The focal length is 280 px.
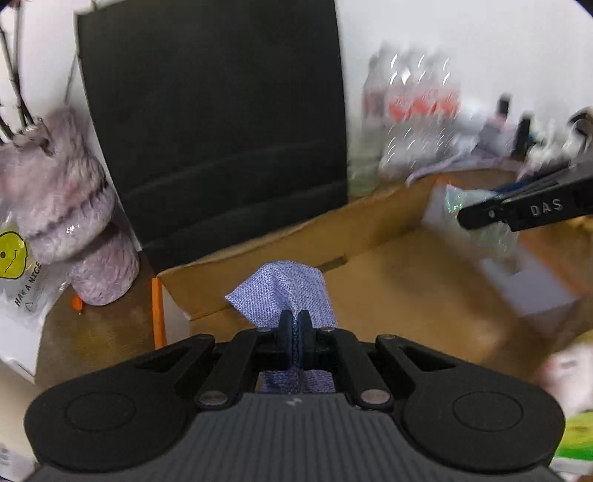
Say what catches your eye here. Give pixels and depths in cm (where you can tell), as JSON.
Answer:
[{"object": "open cardboard box", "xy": [403, 296], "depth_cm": 25.2}, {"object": "purple-blue cloth", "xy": [285, 292]}, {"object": "black paper bag", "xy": [211, 122], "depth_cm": 22.8}, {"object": "purple vase", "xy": [66, 219], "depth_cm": 20.9}]

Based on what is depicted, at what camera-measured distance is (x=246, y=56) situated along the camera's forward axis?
20.0cm

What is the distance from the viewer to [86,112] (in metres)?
0.216

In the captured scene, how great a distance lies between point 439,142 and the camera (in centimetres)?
44.6

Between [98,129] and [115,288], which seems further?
[115,288]

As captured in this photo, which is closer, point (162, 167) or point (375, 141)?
point (162, 167)

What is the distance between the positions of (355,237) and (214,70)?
0.700ft

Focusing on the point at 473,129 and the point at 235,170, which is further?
the point at 473,129

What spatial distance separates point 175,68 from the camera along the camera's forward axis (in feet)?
0.611

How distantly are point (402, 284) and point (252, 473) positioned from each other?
25.5 cm

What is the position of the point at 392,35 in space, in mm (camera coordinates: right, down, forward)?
(151, -330, 315)

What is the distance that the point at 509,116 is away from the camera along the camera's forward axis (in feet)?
1.565

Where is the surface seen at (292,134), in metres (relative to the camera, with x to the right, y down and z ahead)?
(-0.003, -0.113, 0.259)

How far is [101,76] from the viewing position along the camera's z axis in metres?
0.160

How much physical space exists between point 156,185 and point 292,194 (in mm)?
146

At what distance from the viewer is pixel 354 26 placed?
29.4 cm

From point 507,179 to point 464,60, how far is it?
0.820 feet

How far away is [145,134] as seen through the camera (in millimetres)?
209
